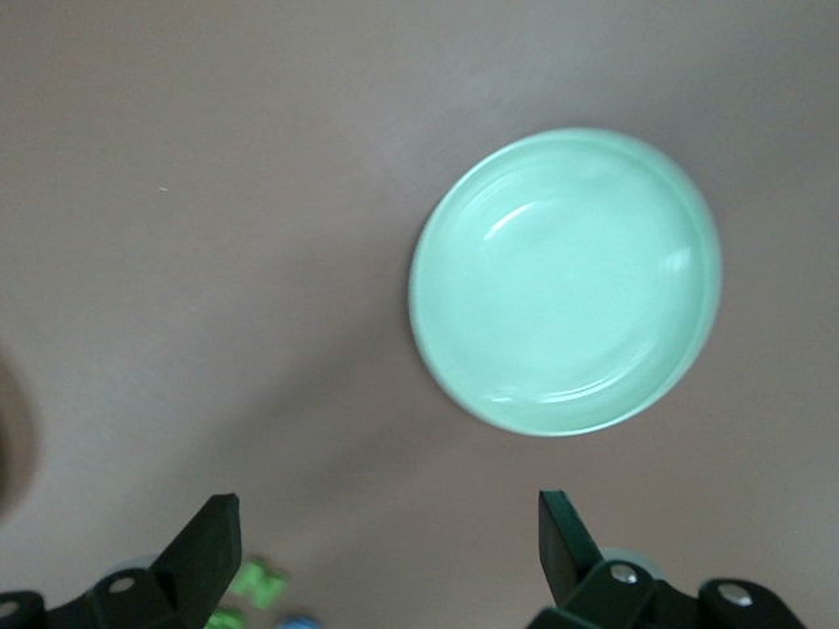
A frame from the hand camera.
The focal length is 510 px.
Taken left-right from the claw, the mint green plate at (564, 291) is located 11.0 centimetres right.
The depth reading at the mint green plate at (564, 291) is 34.7 centimetres.
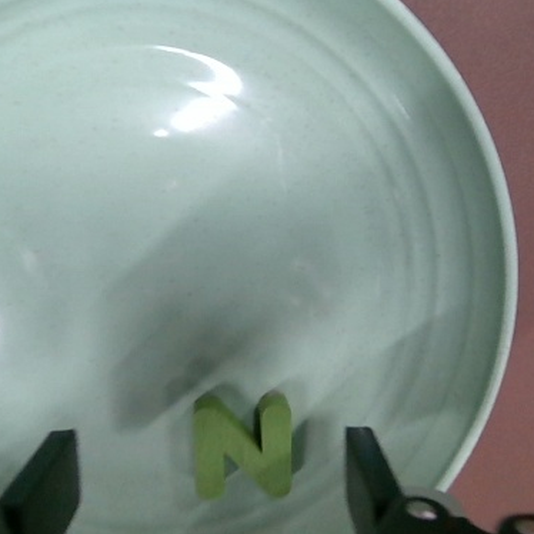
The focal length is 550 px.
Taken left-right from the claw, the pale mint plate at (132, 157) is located 2.1 centimetres left.
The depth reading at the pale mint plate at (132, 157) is 15.3 centimetres.
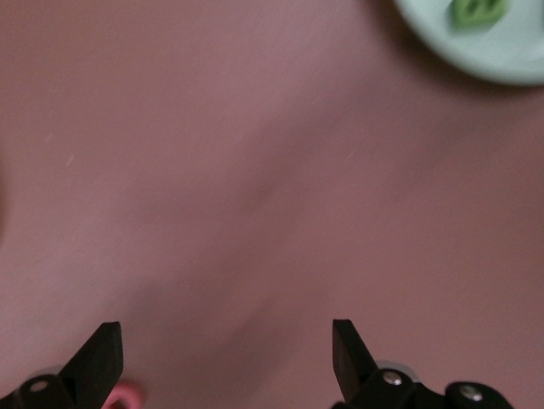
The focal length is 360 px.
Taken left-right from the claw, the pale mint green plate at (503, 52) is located 17.4 centimetres right.
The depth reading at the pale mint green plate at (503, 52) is 22.7 centimetres.
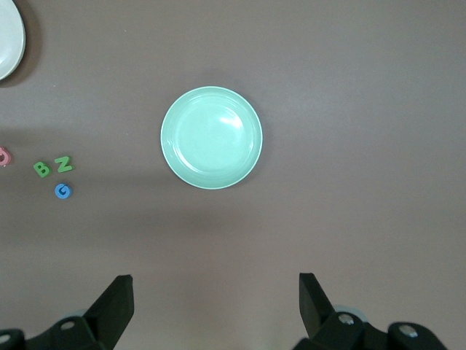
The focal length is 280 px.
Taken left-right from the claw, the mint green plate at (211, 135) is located 3.2 centimetres left.
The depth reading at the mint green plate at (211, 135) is 56.6 centimetres.
